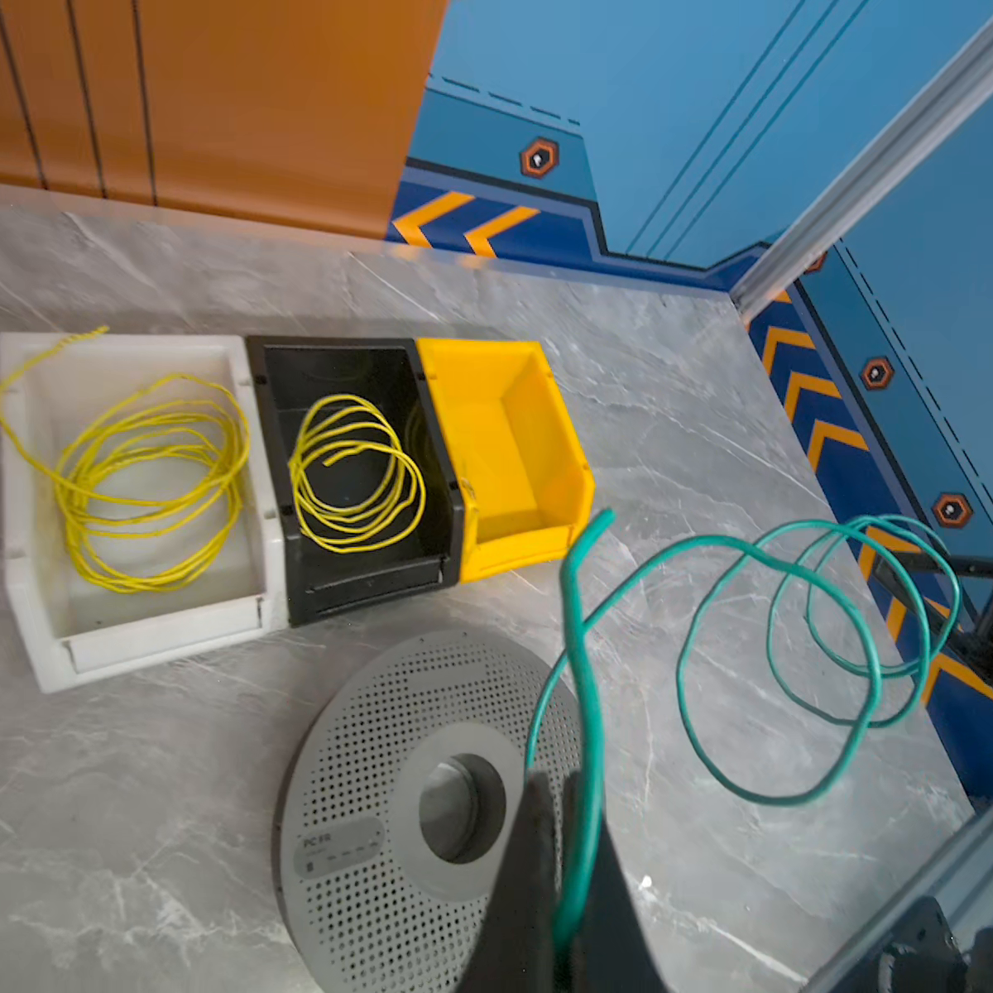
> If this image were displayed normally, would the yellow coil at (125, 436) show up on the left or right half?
Left
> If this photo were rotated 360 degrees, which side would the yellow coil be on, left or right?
Left
